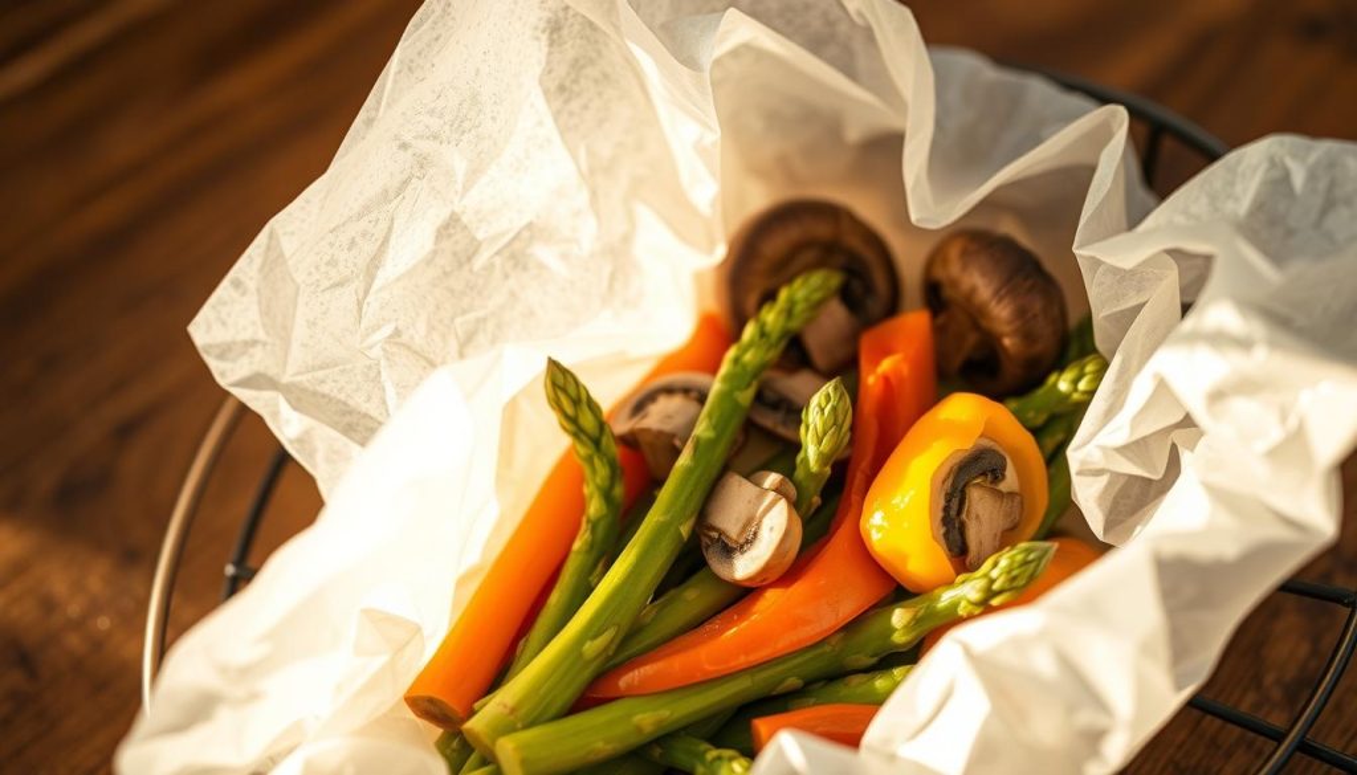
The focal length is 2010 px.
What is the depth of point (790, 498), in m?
0.544
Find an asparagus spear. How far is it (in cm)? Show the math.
Position in the image: (657, 527)
Edge pixels: (490, 751), (824, 270)
Size in pixels = sqrt((824 - 490)^2 + (751 - 270)^2) = 586 px
Physical size: about 15.8 cm
Depth = focal length * physical size / size in pixels = 2010 * 15.8 / 586 = 54.2 cm
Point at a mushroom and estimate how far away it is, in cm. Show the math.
Position in the image: (802, 253)
Edge pixels: (737, 232), (887, 315)
Size in pixels = sqrt((887 - 737)^2 + (315 - 232)^2) = 171 px
Physical size: about 5.1 cm
Depth = focal length * physical size / size in pixels = 2010 * 5.1 / 171 = 59.9 cm
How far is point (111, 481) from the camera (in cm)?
66.5
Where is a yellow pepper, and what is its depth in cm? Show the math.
Position in the image: (954, 493)
Edge pixels: (887, 568), (1018, 423)
Size in pixels = sqrt((1018 - 887)^2 + (568 - 423)^2) = 195 px
Physical size: about 5.2 cm
Depth = focal length * physical size / size in pixels = 2010 * 5.2 / 195 = 53.6 cm
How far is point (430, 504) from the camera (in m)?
0.510
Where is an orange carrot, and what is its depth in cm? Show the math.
Position in the image: (532, 563)
Edge pixels: (418, 714), (716, 319)
Size in pixels = sqrt((716 - 418)^2 + (714 - 319)^2) = 495 px
Physical size: about 13.7 cm
Depth = focal length * physical size / size in pixels = 2010 * 13.7 / 495 = 55.6 cm
